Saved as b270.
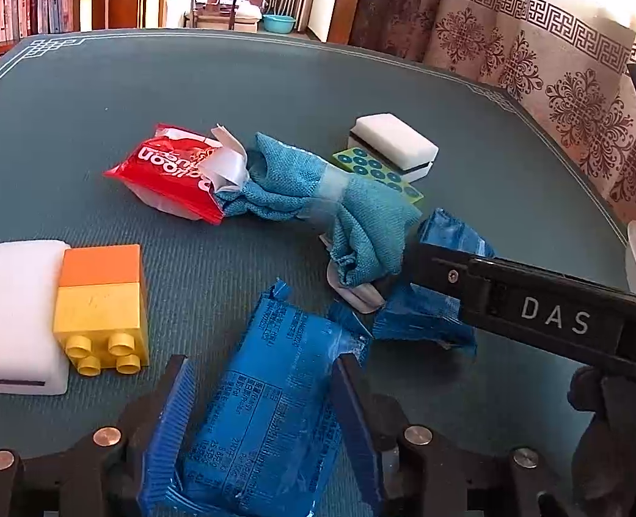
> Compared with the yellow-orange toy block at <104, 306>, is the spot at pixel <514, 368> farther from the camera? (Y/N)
Y
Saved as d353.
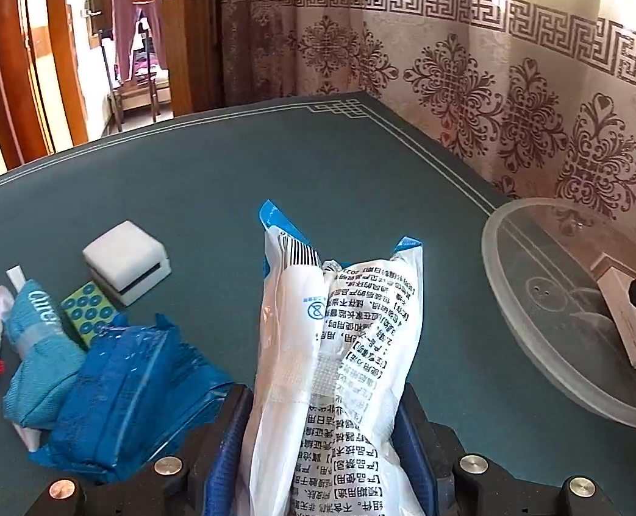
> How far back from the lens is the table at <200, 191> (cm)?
34.0
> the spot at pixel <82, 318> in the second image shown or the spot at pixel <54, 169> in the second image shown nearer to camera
spot at pixel <82, 318> in the second image shown
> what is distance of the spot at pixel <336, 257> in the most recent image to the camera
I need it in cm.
27.7
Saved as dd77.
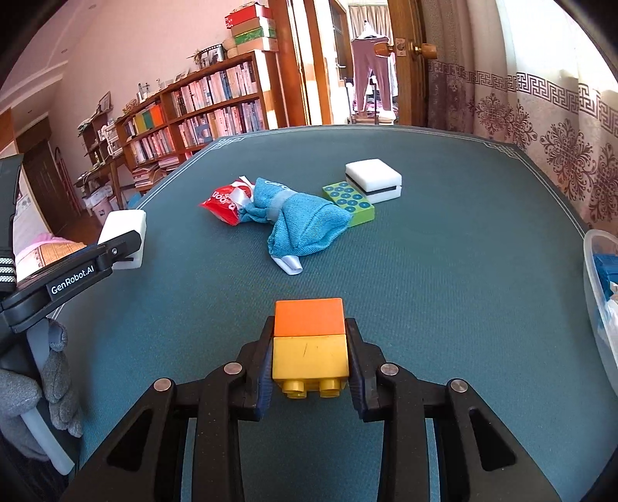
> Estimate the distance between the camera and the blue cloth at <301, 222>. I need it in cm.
17.5
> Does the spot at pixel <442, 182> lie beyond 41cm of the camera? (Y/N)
N
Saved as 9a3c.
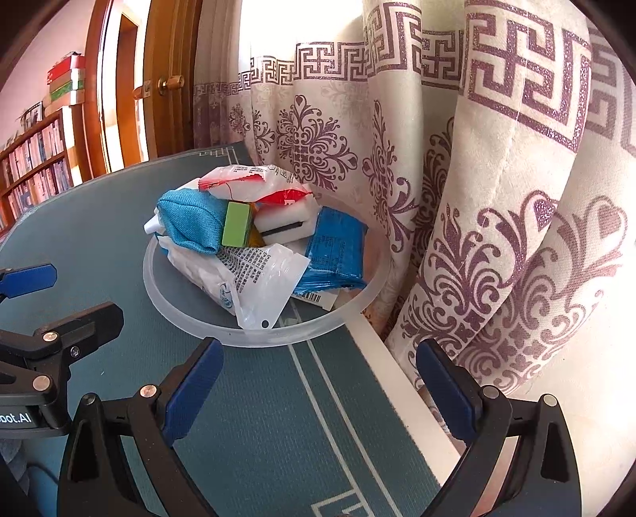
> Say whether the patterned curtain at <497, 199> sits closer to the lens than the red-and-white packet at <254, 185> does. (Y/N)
Y
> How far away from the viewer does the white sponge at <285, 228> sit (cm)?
19.2
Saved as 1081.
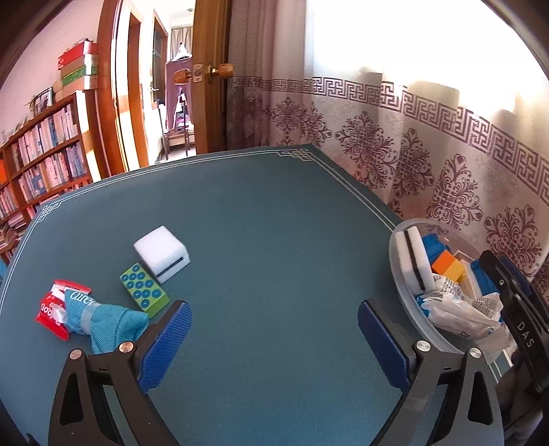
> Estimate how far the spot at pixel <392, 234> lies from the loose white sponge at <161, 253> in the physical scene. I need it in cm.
26.2
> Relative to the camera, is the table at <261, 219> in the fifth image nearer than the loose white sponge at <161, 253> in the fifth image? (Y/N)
N
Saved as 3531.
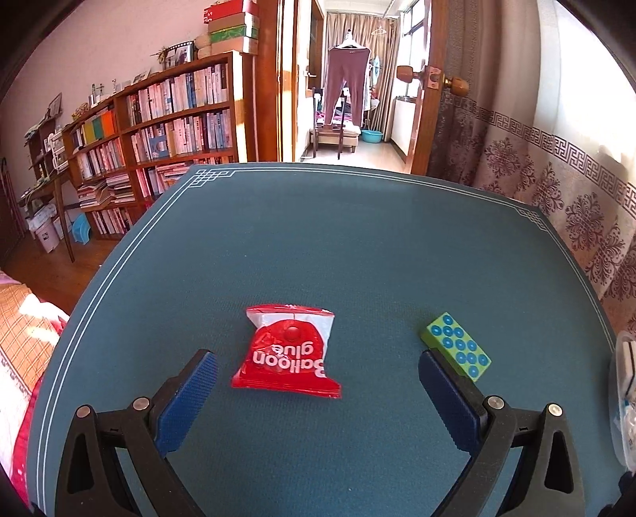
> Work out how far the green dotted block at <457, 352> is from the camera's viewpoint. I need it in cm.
16.0
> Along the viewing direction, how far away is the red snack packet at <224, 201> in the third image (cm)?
23.6
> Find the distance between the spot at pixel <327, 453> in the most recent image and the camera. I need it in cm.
12.7
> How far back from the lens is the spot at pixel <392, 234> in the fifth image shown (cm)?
23.0
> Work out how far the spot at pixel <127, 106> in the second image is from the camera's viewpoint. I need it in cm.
279.5
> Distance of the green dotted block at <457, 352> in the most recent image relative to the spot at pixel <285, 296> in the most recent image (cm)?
15.0
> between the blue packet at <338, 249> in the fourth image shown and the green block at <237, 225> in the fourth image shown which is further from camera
blue packet
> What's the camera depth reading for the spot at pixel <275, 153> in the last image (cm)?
122.2
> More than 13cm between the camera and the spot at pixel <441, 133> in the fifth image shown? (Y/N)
Y
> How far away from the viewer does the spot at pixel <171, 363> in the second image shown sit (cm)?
17.0
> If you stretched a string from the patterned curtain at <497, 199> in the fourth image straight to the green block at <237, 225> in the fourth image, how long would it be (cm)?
14.4
